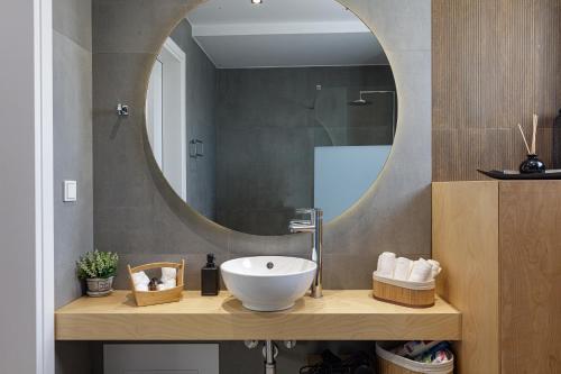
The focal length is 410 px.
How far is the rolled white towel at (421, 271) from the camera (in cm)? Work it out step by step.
Endpoints: (420, 258), (420, 282)
True span: about 9.5 cm
Span in pixels = 282 - 258 = 24 px
Depth = focal length * true span / span in pixels = 410 * 9.5 / 24 = 162.3 cm
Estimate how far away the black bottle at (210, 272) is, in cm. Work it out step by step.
Endpoints: (209, 252), (210, 296)
True span: about 19.2 cm
Span in pixels = sqrt((210 - 209)^2 + (296 - 252)^2) = 44 px
Depth = focal length * true span / span in pixels = 410 * 19.2 / 44 = 178.9 cm
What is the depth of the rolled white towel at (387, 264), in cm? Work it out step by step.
Endpoints: (388, 251), (384, 277)
True span: about 11.1 cm
Span in pixels = sqrt((388 - 384)^2 + (277 - 251)^2) = 26 px
Depth = focal length * true span / span in pixels = 410 * 11.1 / 26 = 175.0 cm
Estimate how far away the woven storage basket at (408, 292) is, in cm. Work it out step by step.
Endpoints: (372, 287), (435, 295)
True span: about 25.5 cm
Span in pixels = sqrt((435 - 372)^2 + (295 - 287)^2) = 64 px
Depth = focal length * true span / span in pixels = 410 * 25.5 / 64 = 163.4 cm
